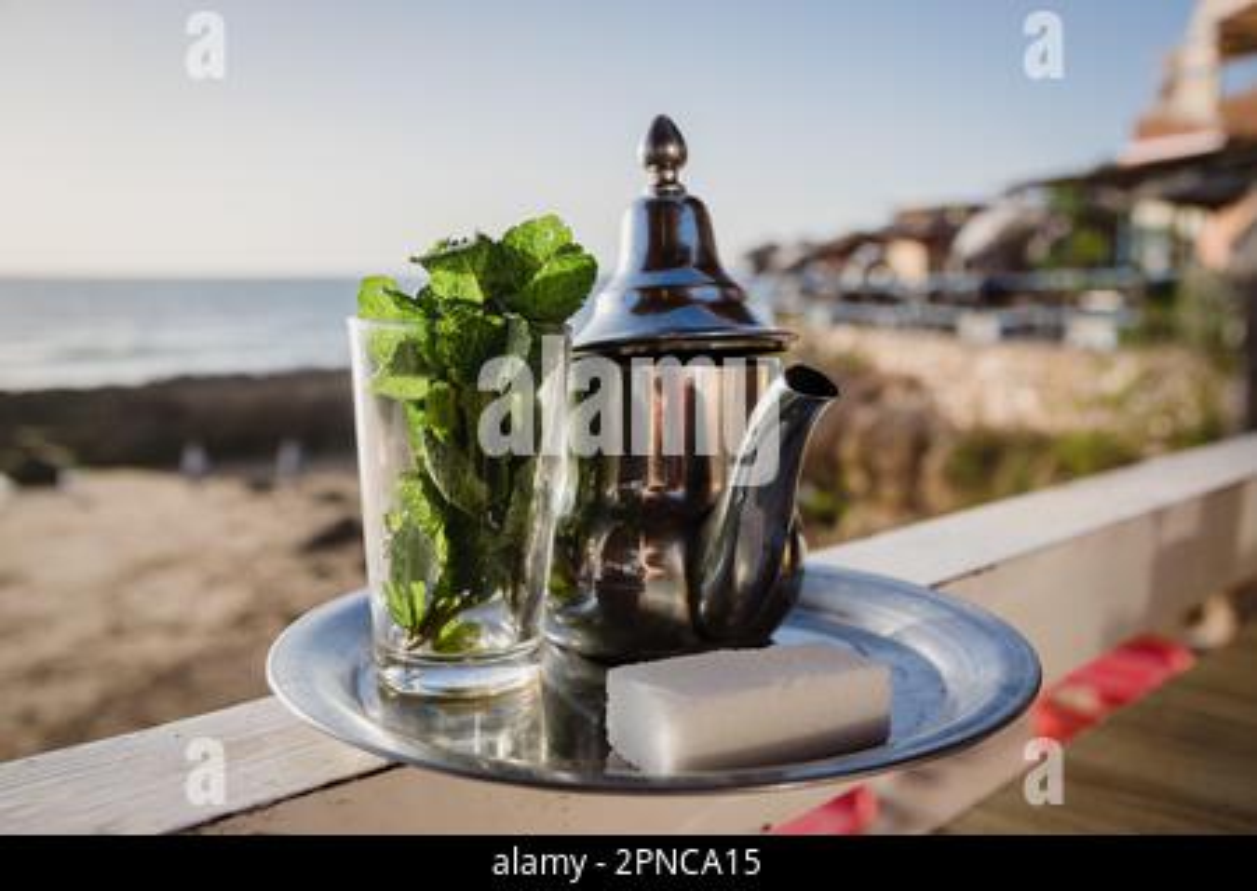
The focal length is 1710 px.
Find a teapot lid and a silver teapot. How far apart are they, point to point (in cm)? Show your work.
Teapot lid: at (671, 272), depth ≈ 50.3 cm
Silver teapot: at (685, 448), depth ≈ 48.9 cm
Difference across the image ≈ 5.2 cm
Depth difference = 50.3 - 48.9 = 1.4 cm
Distance = sqrt(difference across the image^2 + depth difference^2) = sqrt(5.2^2 + 1.4^2) = 5.4 cm
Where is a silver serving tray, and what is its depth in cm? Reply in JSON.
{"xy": [568, 699], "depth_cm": 47.5}
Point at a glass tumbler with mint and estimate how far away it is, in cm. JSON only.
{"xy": [467, 456], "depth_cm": 45.3}
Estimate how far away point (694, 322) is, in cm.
48.6
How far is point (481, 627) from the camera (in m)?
0.47
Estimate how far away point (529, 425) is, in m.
0.46
